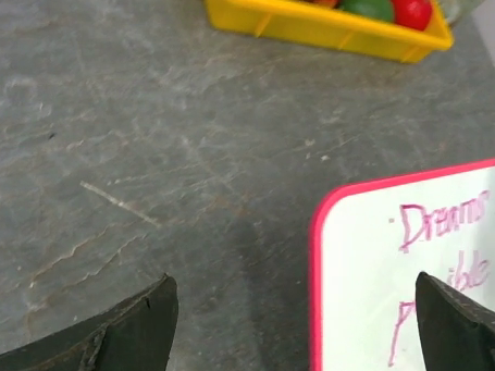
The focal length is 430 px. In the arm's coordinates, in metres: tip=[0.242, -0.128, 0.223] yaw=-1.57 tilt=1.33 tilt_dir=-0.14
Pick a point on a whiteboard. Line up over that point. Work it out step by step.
Whiteboard: pixel (482, 224)
Going straight down, the gripper lands at: (153, 363)
Error right in the image: about 0.204 m
Error up in the image: about 0.101 m
Image right, in the arm's axes = (cos(yaw), sin(yaw)) = (cos(-1.57), sin(-1.57)) = (0.001, -1.000)
Image up, in the arm's axes = (-sin(yaw), cos(yaw)) = (1.000, 0.001)
Move = error right * image right + error up * image up = 0.204 * (0.001, -1.000) + 0.101 * (1.000, 0.001) = (0.101, -0.204) m
New position = tip + move = (0.242, -0.128) + (0.101, -0.204) = (0.343, -0.332) m
Distance to move = sqrt(0.101^2 + (-0.204)^2) = 0.228 m
Lined up before moving (within 0.02 m)? 0.228 >= 0.02, so no
